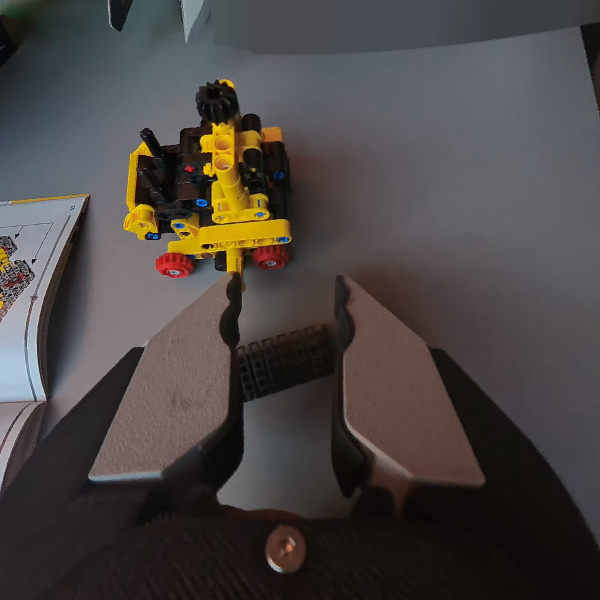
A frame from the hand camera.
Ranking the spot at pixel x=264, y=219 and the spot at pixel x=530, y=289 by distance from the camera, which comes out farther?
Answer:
The spot at pixel x=530, y=289.
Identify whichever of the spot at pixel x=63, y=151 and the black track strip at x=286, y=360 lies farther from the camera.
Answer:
The spot at pixel x=63, y=151 is the farther one.
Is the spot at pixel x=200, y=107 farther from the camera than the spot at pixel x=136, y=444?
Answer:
yes
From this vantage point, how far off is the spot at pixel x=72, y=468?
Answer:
Roughly 0.062 metres.
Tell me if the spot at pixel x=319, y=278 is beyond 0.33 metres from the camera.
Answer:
no
